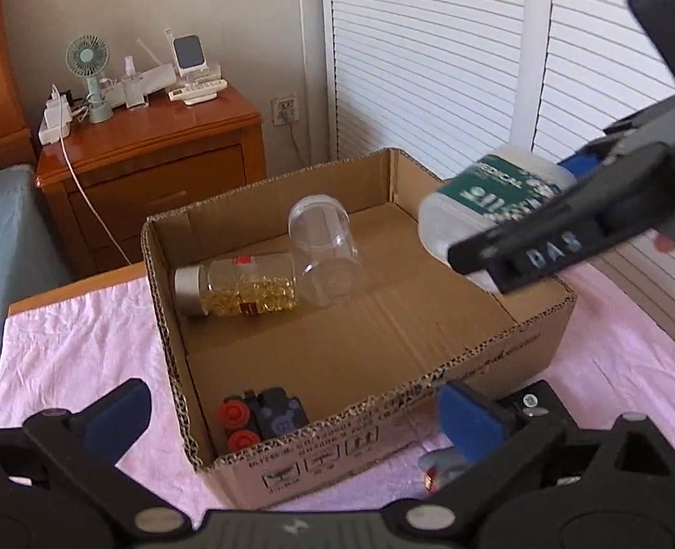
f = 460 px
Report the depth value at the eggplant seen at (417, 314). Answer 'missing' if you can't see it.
missing

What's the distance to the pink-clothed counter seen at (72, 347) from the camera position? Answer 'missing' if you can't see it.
34.7 centimeters

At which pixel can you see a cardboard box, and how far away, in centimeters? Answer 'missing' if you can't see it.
(504, 354), 26.1 centimeters

